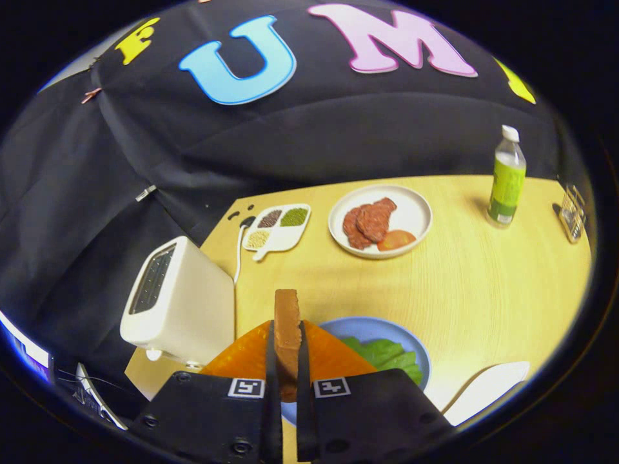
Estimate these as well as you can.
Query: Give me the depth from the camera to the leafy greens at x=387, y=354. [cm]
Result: 20.4 centimetres.
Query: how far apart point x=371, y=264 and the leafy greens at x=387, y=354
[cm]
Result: 17.7 centimetres.
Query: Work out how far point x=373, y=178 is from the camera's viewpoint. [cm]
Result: 58.0 centimetres.
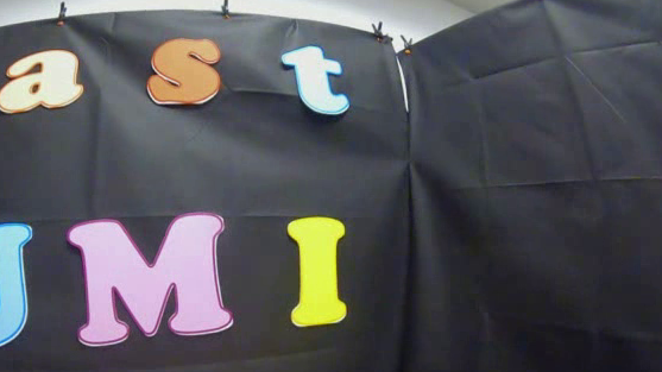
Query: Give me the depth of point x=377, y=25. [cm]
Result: 163.8 centimetres.
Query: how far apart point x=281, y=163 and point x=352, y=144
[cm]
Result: 27.0 centimetres.
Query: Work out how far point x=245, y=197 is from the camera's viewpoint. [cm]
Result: 100.7 centimetres.
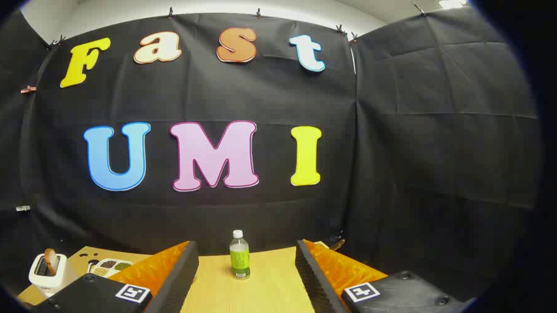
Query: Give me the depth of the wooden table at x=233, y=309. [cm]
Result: 40.0 centimetres.
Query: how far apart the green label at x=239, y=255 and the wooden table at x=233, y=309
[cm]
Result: 20.9 centimetres.
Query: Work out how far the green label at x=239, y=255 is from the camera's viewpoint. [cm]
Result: 56.0 centimetres.
